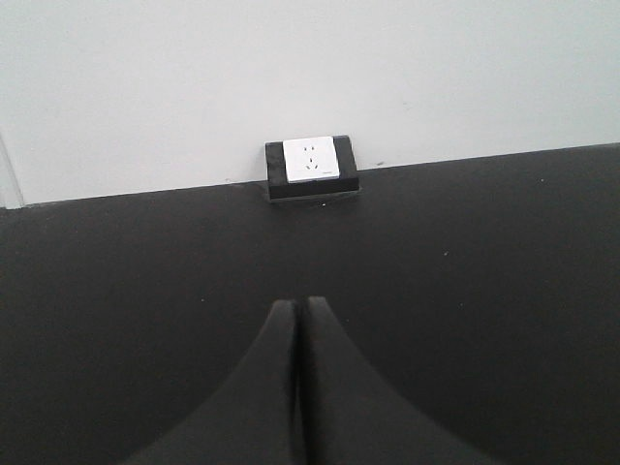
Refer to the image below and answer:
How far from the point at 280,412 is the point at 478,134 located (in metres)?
0.86

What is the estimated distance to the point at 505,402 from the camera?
384 mm

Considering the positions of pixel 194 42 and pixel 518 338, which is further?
pixel 194 42

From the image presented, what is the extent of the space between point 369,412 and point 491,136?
2.845 ft

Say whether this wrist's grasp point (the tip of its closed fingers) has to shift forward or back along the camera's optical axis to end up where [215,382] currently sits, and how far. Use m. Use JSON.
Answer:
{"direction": "forward", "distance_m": 0.307}

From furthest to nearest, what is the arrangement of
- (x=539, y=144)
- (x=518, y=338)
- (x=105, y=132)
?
(x=539, y=144), (x=105, y=132), (x=518, y=338)

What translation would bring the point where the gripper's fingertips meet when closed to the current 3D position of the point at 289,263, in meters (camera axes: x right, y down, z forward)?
(-0.012, 0.035, 0.476)

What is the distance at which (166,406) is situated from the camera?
0.41 m

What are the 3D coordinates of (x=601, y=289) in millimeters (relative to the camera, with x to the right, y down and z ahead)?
(317, 82, 503)

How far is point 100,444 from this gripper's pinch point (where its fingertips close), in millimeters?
339

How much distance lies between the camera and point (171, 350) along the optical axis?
18.50 inches

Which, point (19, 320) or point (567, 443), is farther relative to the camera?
point (19, 320)

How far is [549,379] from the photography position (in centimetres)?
40.1

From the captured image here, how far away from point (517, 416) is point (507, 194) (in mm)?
423

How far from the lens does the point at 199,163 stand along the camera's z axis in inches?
32.51

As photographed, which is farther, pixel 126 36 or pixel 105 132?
pixel 105 132

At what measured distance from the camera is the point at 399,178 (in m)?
0.80

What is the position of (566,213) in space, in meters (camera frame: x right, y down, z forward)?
(0.365, 0.003, 0.655)

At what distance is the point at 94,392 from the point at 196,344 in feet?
0.32

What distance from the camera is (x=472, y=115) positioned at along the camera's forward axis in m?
0.83

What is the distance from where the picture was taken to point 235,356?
454mm

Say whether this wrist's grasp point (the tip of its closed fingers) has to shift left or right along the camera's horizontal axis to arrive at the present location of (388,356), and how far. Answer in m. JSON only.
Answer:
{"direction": "right", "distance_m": 0.082}

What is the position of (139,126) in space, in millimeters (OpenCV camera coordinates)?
(-262, -140, 789)

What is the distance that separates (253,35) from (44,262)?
448 millimetres

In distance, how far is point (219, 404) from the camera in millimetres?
72

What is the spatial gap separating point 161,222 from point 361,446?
2.307 ft

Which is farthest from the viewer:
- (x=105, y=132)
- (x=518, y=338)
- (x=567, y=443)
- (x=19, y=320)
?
(x=105, y=132)
